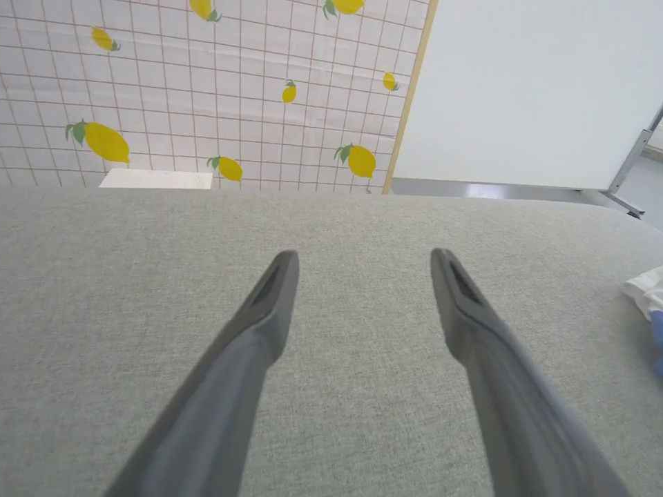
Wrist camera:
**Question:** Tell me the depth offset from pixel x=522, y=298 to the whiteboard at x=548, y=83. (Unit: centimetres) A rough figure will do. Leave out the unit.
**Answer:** 76

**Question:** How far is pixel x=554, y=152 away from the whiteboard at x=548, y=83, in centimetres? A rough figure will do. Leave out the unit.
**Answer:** 29

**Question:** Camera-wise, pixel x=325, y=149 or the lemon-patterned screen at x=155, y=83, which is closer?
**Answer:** lemon-patterned screen at x=155, y=83

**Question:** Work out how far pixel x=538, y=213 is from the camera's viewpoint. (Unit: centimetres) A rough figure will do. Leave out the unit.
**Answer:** 44

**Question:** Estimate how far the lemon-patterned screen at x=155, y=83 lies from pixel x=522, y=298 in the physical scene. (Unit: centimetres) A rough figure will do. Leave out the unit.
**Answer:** 78

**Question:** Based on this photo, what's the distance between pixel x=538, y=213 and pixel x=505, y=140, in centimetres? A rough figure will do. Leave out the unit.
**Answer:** 84

